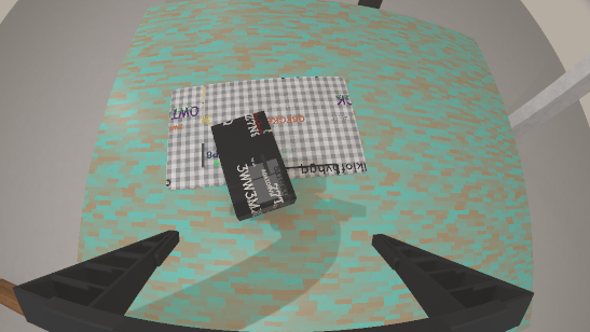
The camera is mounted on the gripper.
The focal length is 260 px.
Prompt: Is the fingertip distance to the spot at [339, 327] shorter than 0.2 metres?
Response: nope

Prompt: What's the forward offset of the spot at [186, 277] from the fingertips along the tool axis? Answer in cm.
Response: 24.5 centimetres

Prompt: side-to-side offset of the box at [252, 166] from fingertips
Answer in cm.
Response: 3.1 centimetres to the left

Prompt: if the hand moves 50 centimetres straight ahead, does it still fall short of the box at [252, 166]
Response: nope

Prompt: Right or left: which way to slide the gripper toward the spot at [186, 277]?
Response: left

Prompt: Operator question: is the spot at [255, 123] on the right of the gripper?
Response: nope

